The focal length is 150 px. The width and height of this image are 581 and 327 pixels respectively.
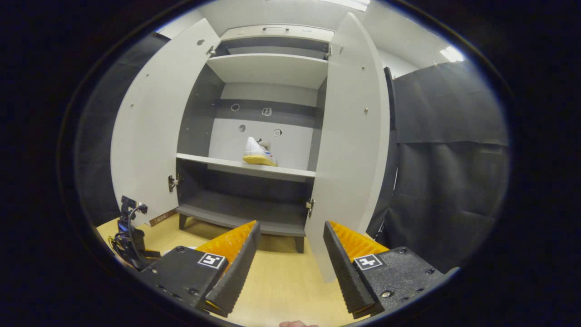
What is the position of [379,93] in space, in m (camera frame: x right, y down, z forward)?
(0.112, -0.106, 0.135)

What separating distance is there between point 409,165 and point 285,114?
0.91 meters

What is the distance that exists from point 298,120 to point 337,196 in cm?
50.9

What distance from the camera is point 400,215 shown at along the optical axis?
81.0 centimetres

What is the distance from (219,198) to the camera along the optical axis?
537 millimetres

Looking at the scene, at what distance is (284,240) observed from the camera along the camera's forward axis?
0.48 meters

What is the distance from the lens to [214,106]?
574 millimetres

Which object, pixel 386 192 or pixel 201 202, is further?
pixel 386 192

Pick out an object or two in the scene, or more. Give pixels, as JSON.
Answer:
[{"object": "cable", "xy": [129, 226]}]

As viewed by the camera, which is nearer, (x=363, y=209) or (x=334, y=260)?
(x=334, y=260)

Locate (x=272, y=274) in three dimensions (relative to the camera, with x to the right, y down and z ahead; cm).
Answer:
(-5.2, 33.8, 29.7)

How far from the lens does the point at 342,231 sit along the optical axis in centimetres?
11.8

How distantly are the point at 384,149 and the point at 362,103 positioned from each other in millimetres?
95

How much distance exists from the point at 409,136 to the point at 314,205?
963 millimetres

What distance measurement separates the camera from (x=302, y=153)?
66.1cm

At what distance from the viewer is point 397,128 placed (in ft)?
2.82

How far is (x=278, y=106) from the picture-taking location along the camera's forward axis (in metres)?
0.63

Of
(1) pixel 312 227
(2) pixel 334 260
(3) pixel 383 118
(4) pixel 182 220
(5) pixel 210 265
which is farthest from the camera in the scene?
(4) pixel 182 220
